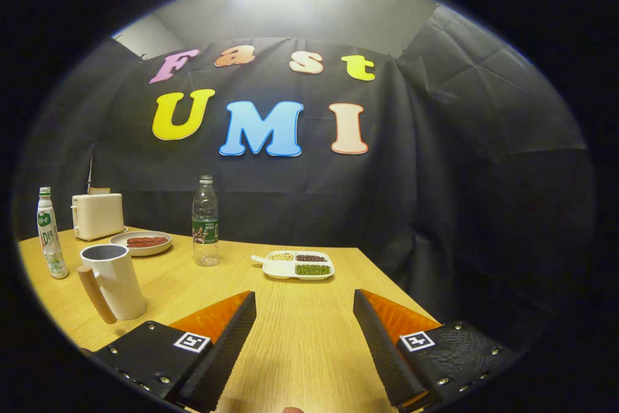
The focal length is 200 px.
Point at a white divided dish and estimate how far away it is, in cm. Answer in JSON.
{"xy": [280, 269], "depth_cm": 40.7}
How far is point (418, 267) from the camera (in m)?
0.735
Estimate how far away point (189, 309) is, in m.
0.223
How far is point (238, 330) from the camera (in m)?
0.095
